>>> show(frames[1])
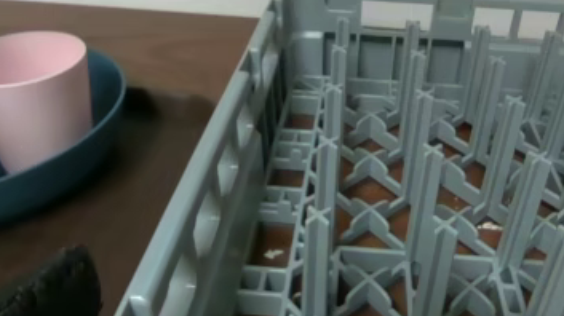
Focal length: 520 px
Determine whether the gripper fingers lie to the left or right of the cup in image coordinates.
Right

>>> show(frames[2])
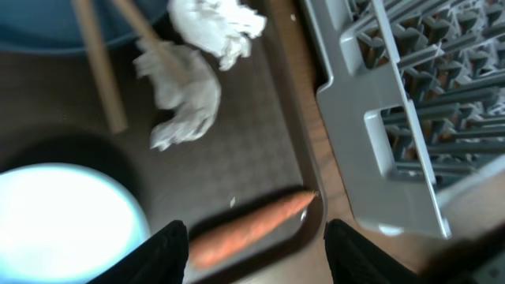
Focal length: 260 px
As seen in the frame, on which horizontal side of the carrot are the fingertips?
Right

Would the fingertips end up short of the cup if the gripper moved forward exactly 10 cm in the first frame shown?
Yes

